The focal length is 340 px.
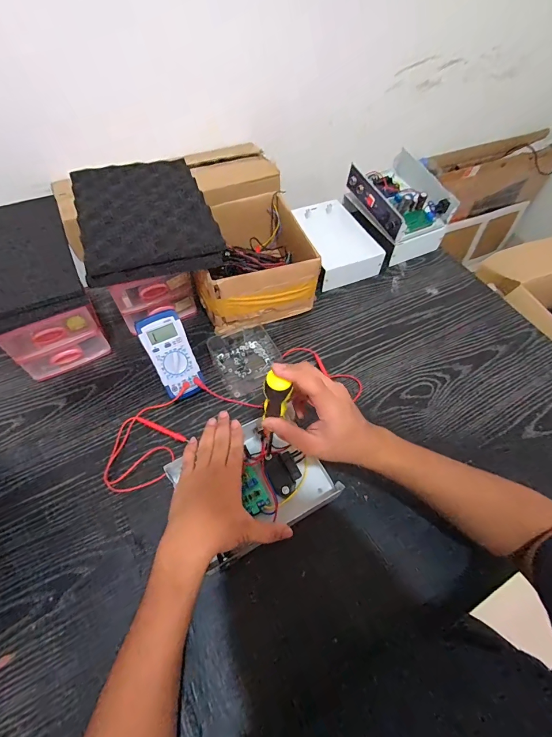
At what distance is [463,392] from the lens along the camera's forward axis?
0.61 meters

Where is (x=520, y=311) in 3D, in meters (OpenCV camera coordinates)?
(0.516, -0.120, 0.729)

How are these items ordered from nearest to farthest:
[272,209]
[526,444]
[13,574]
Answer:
[13,574], [526,444], [272,209]

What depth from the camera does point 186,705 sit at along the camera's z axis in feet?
1.25

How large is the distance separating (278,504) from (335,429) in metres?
0.18

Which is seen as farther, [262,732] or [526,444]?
[526,444]

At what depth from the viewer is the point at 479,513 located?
371mm

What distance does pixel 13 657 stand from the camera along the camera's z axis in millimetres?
398

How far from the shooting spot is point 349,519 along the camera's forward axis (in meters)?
0.49

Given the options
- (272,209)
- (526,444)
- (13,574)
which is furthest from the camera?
(272,209)

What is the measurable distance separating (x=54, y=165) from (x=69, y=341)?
1024 millimetres

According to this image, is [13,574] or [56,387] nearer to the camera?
[13,574]

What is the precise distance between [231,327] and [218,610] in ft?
1.42

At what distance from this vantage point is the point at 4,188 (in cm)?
115.8

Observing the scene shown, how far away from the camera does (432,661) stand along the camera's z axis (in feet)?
1.38

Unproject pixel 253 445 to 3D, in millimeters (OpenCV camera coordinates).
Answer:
(-36, 120, 539)

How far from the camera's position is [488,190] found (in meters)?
1.53

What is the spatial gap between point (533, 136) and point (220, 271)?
1.60m

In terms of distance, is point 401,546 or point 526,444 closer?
point 401,546

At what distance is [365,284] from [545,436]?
16.86 inches

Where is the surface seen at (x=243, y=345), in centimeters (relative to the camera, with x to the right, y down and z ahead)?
(-6.0, -4.2, 63.9)

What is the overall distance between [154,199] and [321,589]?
62.6 cm

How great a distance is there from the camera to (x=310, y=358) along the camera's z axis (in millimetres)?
631
